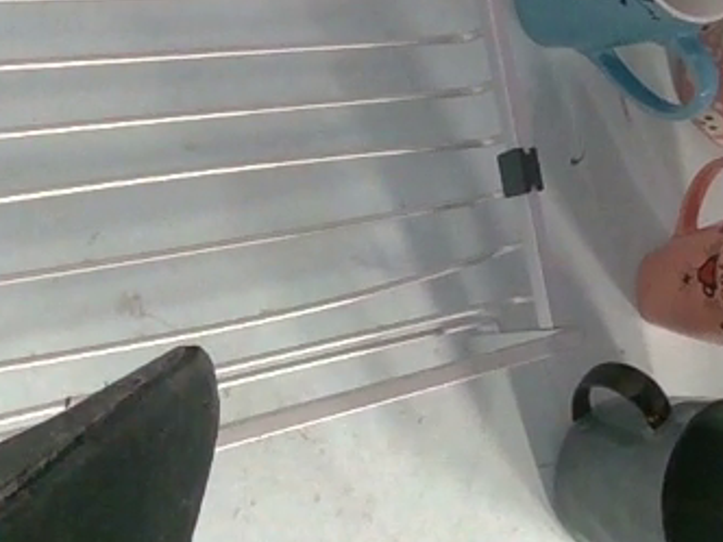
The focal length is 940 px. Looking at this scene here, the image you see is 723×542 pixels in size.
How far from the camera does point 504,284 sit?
0.467m

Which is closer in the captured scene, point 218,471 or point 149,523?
point 149,523

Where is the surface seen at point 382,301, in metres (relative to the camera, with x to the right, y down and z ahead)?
(0.011, 0.014, 0.437)

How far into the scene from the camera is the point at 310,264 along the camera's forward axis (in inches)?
16.71

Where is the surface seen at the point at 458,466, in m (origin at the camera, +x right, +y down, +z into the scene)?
(0.047, 0.094, 0.449)

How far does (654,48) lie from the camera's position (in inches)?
20.44

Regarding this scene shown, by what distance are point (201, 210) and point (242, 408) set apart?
8.5 cm

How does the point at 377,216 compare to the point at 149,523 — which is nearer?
the point at 149,523

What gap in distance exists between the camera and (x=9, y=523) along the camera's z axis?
0.092 metres

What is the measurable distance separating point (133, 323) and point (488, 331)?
0.169 meters

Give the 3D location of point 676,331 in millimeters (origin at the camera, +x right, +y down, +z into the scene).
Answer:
(170, 33, 487)

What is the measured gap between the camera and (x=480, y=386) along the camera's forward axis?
1.498ft

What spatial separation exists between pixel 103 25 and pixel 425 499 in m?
0.250

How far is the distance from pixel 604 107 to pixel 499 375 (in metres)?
0.161

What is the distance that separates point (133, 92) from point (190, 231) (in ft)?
0.199

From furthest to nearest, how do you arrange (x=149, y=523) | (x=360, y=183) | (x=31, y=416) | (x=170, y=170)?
(x=360, y=183) → (x=170, y=170) → (x=31, y=416) → (x=149, y=523)

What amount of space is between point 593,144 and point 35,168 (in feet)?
0.907

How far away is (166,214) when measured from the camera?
0.399m

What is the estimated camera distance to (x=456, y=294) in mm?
454

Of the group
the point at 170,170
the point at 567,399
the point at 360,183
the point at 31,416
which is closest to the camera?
the point at 31,416

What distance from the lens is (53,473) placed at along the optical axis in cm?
10.1

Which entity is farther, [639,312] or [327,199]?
[639,312]

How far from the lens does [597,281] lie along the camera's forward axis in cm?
49.2
